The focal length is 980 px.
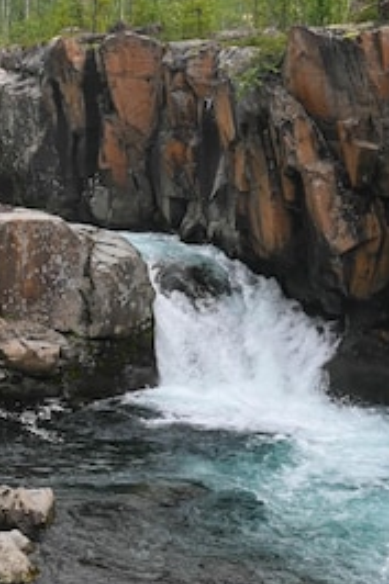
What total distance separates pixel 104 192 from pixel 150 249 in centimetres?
487

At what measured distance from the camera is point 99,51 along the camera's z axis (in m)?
33.2

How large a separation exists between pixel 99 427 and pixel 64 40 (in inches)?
647

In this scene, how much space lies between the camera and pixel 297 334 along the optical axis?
27.9 metres

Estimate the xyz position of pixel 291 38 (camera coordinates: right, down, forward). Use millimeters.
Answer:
(2467, -6554, 25741)

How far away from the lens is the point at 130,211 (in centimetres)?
3447

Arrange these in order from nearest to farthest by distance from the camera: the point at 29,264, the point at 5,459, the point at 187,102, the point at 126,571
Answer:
the point at 126,571, the point at 5,459, the point at 29,264, the point at 187,102

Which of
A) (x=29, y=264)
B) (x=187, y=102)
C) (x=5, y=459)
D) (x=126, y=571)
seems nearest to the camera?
(x=126, y=571)

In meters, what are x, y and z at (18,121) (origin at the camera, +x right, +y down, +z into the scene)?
(-6.44, -6.25, 35.55)

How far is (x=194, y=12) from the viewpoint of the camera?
127 ft

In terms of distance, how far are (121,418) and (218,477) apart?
4.21m

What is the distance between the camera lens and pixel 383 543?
17.6 meters

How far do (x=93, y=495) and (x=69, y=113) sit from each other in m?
19.0

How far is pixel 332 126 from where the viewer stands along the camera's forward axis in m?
25.5

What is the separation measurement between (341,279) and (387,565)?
10.8 meters

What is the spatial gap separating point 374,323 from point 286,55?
745 centimetres

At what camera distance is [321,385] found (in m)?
26.7

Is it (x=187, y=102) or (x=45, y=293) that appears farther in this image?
(x=187, y=102)

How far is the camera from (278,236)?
2808 cm

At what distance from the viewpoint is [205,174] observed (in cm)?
3168

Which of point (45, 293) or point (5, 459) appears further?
point (45, 293)

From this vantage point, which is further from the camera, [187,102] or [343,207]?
[187,102]

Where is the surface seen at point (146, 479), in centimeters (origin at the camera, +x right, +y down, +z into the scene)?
(-99, 383, 2001)
